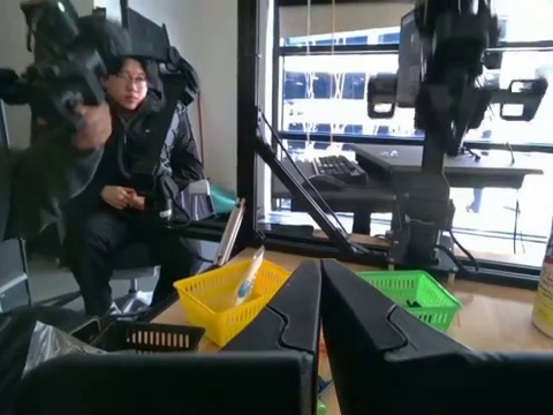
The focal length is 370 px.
the spot at pixel (228, 156) distance to camera (centimetres):
343.5
d(the spot at pixel (228, 156), the spot at pixel (218, 113)) (centimetres):
38.9
the spot at pixel (218, 113) depth (centimetres):
337.7
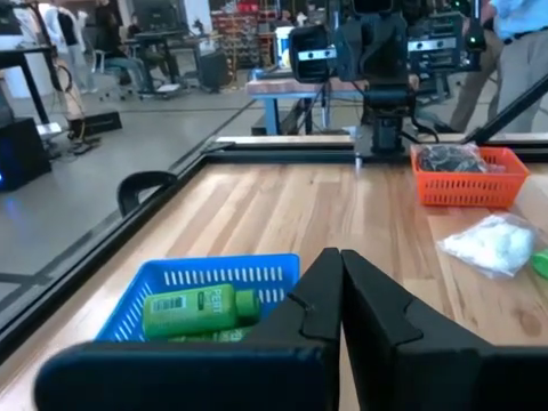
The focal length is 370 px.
the spot at pixel (27, 192) distance to camera (centimetres):
314.5
d(the spot at pixel (391, 83), the spot at pixel (544, 329)) (centimetres):
28.6
the spot at pixel (490, 320) depth (centimetres):
33.0
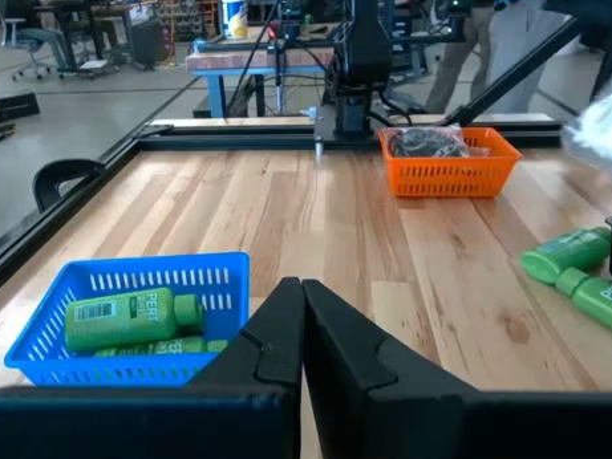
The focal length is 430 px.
the spot at pixel (337, 358) distance to camera (centimetres):
7.2
d(the spot at pixel (59, 276), the spot at pixel (331, 109)) (centimetres):
59.6
the spot at pixel (446, 352) depth (centimetres):
34.0
